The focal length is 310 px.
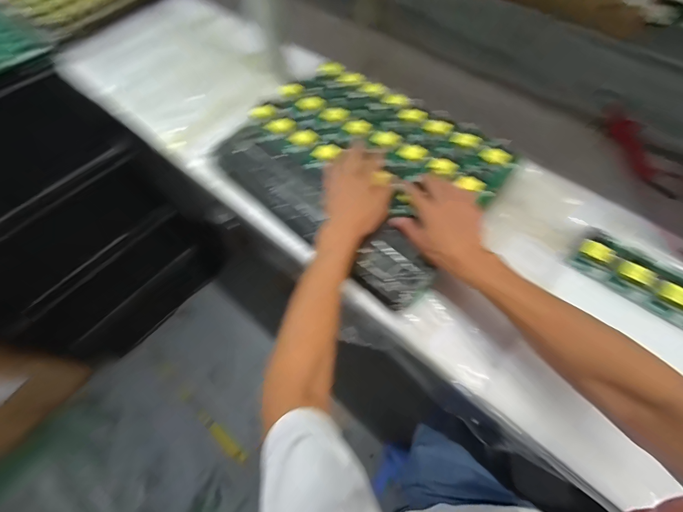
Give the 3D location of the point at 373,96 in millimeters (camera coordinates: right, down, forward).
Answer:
(65, -327, 634)

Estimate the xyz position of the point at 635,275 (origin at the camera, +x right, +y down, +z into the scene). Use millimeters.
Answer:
(444, 30, 469)

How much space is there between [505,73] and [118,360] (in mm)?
1557

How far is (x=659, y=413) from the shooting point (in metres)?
0.287

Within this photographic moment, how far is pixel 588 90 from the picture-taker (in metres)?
0.749

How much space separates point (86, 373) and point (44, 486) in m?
0.418

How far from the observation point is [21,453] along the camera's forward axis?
1.270m

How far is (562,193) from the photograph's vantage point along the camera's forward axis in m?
0.584

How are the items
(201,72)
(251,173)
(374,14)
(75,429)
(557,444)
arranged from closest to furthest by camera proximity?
1. (557,444)
2. (251,173)
3. (201,72)
4. (374,14)
5. (75,429)

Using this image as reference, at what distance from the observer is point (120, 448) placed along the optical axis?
3.540ft

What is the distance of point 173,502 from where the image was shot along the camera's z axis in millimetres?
990

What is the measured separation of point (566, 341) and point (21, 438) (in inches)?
77.19

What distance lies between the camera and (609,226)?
0.550 metres

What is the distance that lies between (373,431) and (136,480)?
825mm

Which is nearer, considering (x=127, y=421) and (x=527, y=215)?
(x=527, y=215)

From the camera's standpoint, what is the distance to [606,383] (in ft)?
1.050

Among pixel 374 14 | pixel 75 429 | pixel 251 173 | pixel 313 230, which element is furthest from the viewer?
pixel 75 429

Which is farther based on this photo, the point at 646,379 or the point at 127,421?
the point at 127,421

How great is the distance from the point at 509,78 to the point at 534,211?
0.430 metres

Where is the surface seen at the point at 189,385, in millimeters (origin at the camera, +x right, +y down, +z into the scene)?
(-595, 506, 1215)

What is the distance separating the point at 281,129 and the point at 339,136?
11.3cm

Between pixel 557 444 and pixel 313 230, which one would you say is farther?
pixel 313 230

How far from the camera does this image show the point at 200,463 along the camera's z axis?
1087mm
